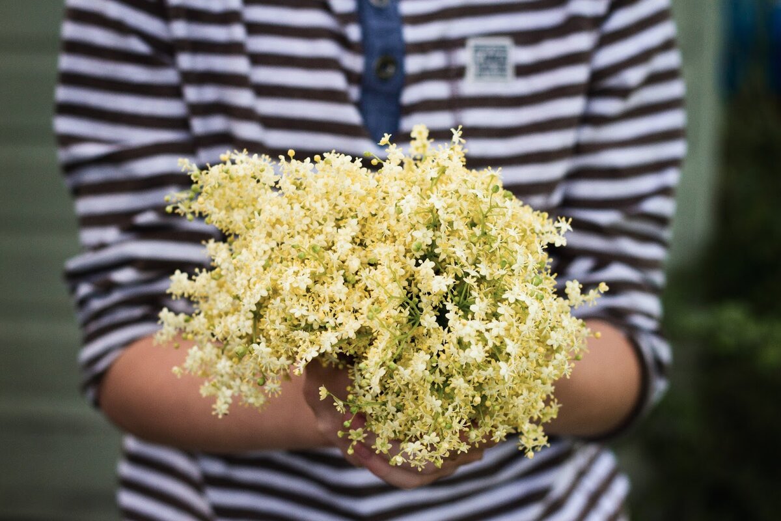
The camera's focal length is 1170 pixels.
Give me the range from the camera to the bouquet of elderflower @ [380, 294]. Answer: Its depth is about 0.561 meters.
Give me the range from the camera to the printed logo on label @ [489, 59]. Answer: Its depth is about 0.809 meters.
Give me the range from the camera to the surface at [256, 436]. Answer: Its depth is about 0.710 meters.
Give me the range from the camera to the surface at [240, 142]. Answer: Its depth is about 0.788 meters.
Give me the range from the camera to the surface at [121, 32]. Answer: Its depth is about 0.781 meters.
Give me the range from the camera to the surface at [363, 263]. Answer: Its depth is about 0.574 meters.
